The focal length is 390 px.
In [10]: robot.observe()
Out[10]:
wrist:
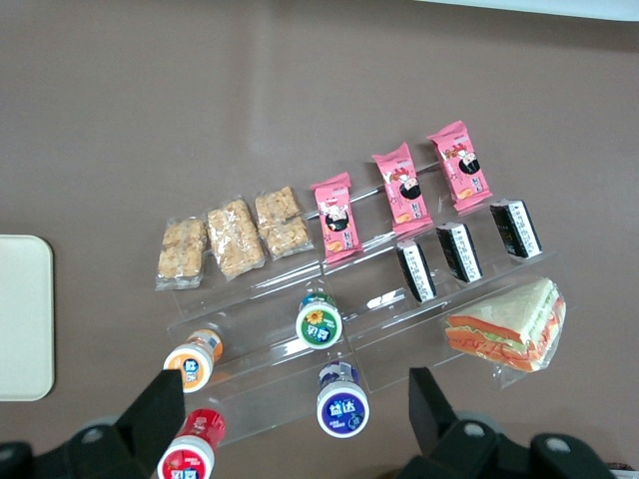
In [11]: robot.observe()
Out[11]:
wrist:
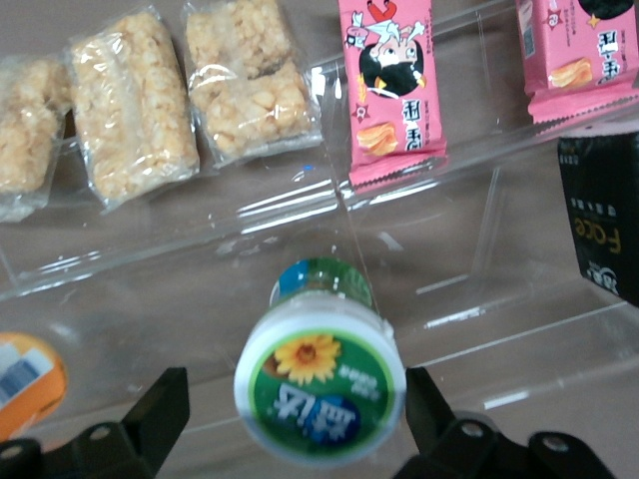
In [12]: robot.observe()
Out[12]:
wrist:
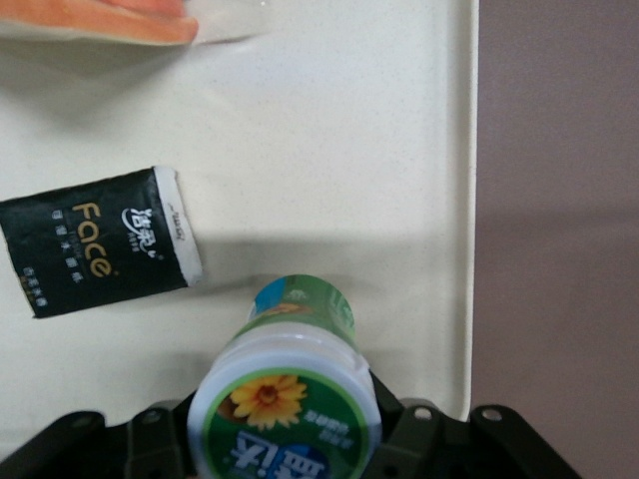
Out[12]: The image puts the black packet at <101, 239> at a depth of 16 centimeters.
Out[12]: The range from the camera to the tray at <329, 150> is 18 centimeters.
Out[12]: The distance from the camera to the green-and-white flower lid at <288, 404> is 10 centimeters.
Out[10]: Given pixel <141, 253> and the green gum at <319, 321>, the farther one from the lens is pixel <141, 253>.
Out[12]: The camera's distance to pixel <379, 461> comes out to 8 centimeters.
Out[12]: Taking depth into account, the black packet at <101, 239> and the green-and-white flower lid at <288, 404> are 11 centimeters apart.
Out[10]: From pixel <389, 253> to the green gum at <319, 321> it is 21 centimeters.
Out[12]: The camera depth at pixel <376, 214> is 18 centimeters.
